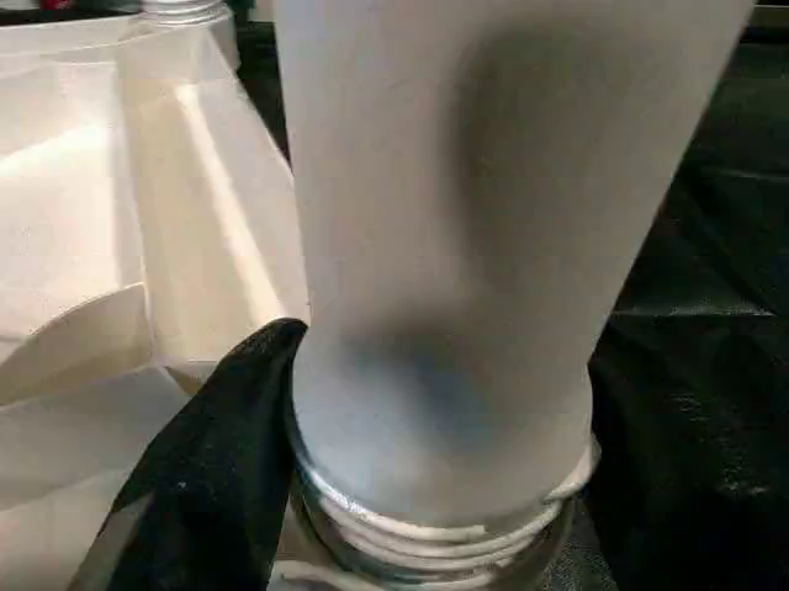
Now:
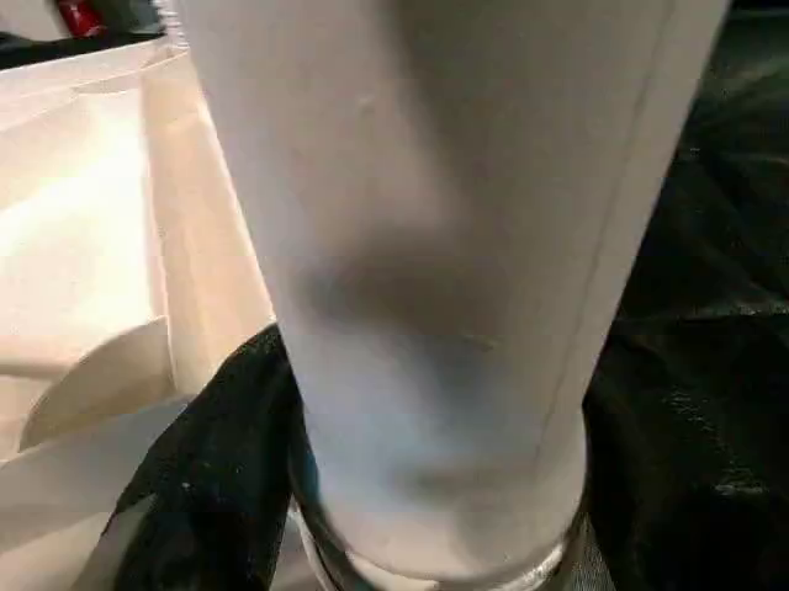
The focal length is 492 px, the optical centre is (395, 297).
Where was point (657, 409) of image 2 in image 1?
on the gripper
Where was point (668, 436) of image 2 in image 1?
on the gripper
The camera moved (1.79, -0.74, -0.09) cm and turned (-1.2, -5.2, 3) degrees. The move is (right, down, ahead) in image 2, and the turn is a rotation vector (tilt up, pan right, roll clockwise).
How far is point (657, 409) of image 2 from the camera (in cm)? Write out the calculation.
In image 1: it moves with the camera, so can't triangulate
Estimated depth ≈ 7.0 cm
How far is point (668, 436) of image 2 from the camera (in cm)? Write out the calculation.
In image 1: it moves with the camera, so can't triangulate
Estimated depth ≈ 6.6 cm
